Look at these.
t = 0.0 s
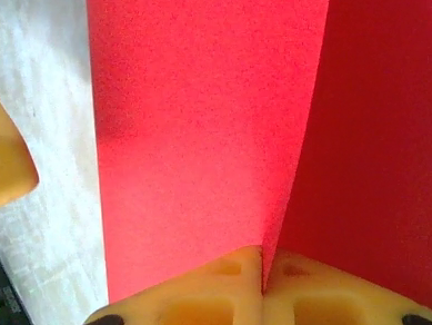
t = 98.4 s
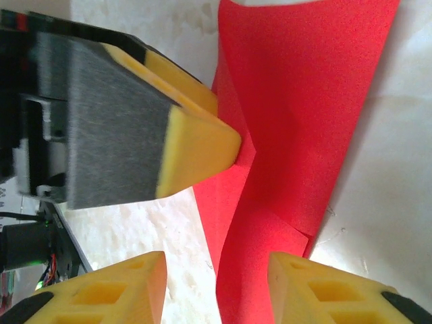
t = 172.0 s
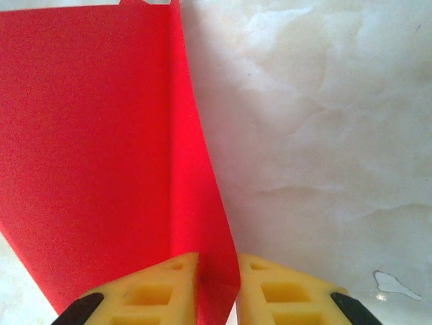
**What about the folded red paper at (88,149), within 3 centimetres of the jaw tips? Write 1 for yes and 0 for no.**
0

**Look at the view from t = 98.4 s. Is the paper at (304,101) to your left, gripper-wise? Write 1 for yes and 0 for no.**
0

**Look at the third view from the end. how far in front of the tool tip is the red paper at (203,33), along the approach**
4.9 centimetres.

